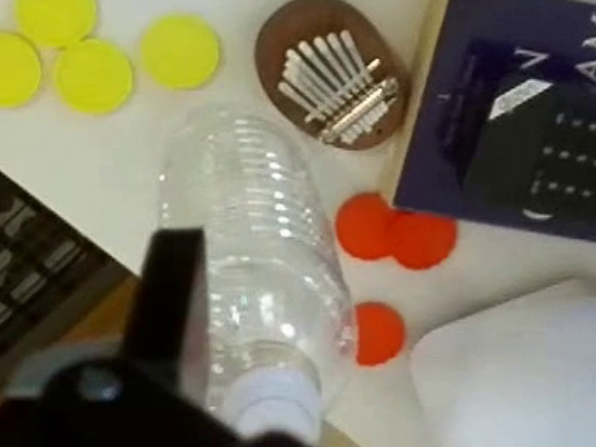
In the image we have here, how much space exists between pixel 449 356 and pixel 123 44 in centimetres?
19.8

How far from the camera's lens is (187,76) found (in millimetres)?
472

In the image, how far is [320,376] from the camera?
34.1cm

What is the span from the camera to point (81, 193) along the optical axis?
1.623 feet

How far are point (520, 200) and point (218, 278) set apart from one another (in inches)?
6.28

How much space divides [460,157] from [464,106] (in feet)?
0.070

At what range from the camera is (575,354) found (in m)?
0.479

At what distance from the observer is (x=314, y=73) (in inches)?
18.06

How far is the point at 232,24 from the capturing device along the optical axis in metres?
0.467

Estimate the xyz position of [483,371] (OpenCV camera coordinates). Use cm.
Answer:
(8.0, 6.3, 49.4)

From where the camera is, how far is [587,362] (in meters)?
0.473

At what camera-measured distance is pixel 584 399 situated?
1.491 ft

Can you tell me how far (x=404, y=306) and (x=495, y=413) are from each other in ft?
0.279

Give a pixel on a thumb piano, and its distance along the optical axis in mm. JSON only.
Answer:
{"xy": [328, 69], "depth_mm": 458}

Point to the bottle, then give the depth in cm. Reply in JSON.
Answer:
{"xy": [253, 228], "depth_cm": 37.5}

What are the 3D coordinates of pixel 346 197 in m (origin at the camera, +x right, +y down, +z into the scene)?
(0.022, -0.012, 0.509)
